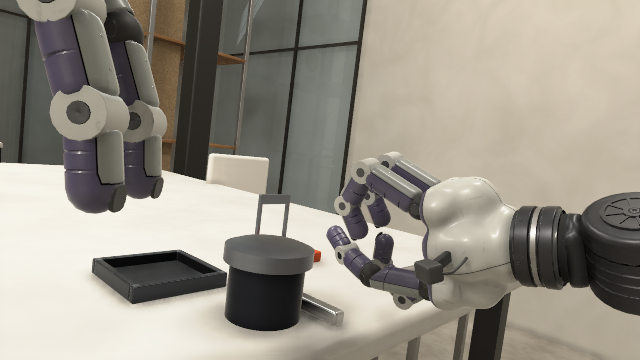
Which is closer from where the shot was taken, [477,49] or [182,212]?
[182,212]

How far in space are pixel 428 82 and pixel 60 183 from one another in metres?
2.534

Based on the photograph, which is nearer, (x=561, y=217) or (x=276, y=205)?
(x=561, y=217)

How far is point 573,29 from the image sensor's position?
8.429ft

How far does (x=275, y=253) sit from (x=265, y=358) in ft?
0.424

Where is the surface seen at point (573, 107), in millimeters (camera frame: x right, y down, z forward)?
(1531, -438, 2558)

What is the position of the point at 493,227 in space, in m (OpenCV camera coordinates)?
(0.177, 0.049, 0.433)

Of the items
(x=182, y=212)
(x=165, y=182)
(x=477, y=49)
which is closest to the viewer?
(x=182, y=212)

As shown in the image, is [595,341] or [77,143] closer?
[77,143]

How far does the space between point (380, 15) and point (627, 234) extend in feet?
11.461

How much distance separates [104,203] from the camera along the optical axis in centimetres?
19.9

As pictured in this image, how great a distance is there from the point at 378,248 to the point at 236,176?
1816 millimetres

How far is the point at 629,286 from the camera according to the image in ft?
1.197

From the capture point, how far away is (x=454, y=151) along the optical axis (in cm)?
306.2

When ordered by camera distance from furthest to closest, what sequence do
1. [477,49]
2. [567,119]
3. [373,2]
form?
[373,2]
[477,49]
[567,119]

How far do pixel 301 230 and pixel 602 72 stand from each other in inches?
87.04

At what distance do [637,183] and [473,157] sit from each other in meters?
0.941

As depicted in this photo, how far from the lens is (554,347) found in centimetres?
251.3

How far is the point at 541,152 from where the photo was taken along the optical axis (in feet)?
8.763

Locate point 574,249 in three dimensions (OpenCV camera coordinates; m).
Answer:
(0.235, 0.064, 0.391)

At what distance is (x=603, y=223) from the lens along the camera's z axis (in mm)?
374

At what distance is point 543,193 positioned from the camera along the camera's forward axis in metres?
2.657

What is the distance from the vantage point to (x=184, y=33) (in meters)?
4.179
